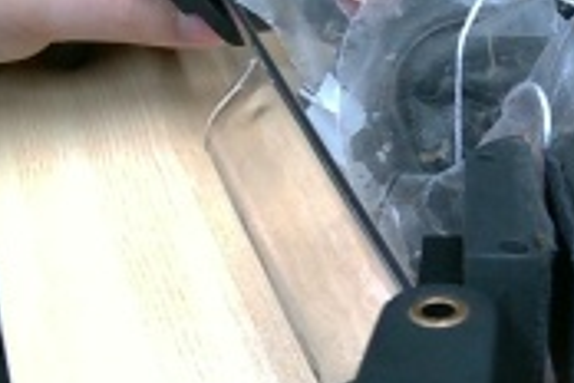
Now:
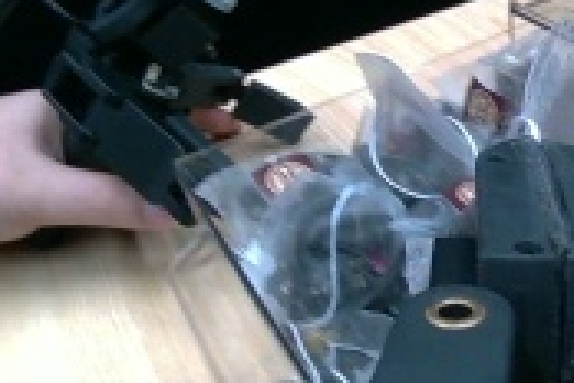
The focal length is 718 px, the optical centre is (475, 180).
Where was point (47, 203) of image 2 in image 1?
[52, 12]
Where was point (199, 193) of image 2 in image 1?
[243, 1]
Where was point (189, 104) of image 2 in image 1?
out of view
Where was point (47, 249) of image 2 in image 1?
[74, 68]
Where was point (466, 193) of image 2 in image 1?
out of view
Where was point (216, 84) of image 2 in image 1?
out of view
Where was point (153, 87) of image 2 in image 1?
out of view
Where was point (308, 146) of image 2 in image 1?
out of view
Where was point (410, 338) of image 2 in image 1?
on the gripper
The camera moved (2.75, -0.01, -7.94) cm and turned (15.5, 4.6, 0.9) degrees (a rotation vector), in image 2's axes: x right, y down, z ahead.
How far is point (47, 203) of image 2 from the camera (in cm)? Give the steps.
Same point in image 1: (52, 12)
Lens distortion: small
Without the rotation = (52, 12) rotated by (-15.5, -4.6, -0.9) degrees = (-19, 213)
Parallax in x = -19 - 47 = -66 px
Pixels from centre = -19 - 475 = -494 px
Depth = (focal length * move right - pixels from centre * move ahead) / parallax = (718 * 2.75 - (-494) * (-7.94)) / (-66) = (1974.5 - 3922.36) / (-66) = -1947.86 / (-66) = 29.5 cm
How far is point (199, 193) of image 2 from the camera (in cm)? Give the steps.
Same point in image 1: (243, 1)
Lens distortion: small
Without the rotation = (243, 1) rotated by (-15.5, -4.6, -0.9) degrees = (184, 201)
Parallax in x = 184 - 199 = -15 px
Pixels from centre = 184 - 475 = -291 px
Depth = (focal length * move right - pixels from centre * move ahead) / parallax = (718 * 2.75 - (-291) * (-7.94)) / (-15) = (1974.5 - 2310.54) / (-15) = -336.04 / (-15) = 22.4 cm
